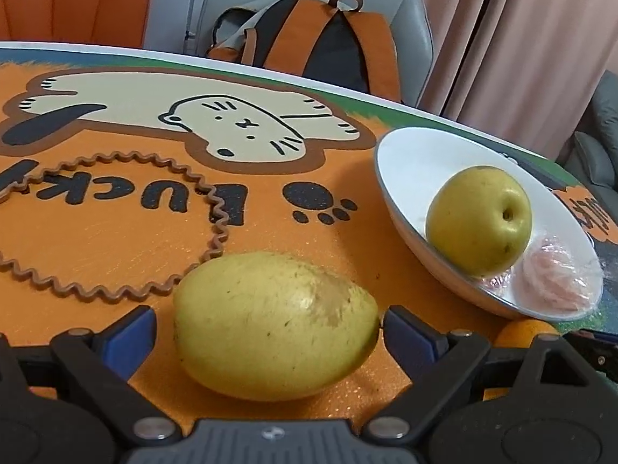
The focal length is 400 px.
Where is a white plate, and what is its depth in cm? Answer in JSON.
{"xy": [414, 161], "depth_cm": 30.7}
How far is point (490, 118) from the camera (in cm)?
159.7
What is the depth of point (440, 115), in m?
1.581
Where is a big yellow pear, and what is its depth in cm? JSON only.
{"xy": [480, 214], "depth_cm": 17.7}
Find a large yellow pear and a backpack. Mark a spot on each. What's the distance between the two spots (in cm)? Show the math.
Large yellow pear: pixel (265, 326), depth ≈ 12.7 cm
Backpack: pixel (316, 39), depth ≈ 66.8 cm
Difference in the image plane ≈ 36.1 cm
Depth difference = 66.8 - 12.7 = 54.1 cm
Straight-line distance = √(difference in the image plane² + depth difference²) = √(36.1² + 54.1²) = 65.0 cm
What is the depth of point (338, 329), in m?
0.134
